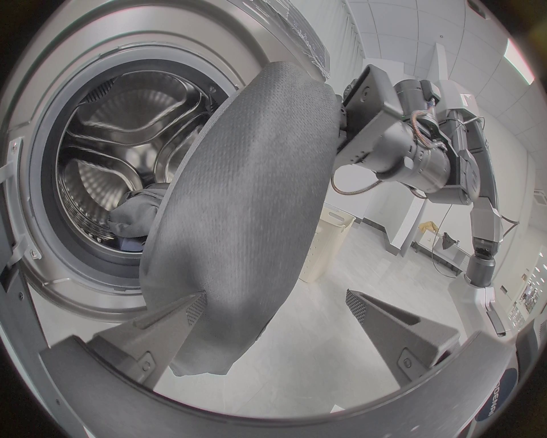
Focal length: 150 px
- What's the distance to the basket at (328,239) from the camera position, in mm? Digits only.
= 605
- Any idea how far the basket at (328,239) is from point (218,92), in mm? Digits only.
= 606
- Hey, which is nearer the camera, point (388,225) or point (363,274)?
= point (363,274)
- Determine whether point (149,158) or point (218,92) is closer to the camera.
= point (218,92)
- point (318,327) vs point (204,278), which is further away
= point (318,327)
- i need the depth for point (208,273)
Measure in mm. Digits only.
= 90
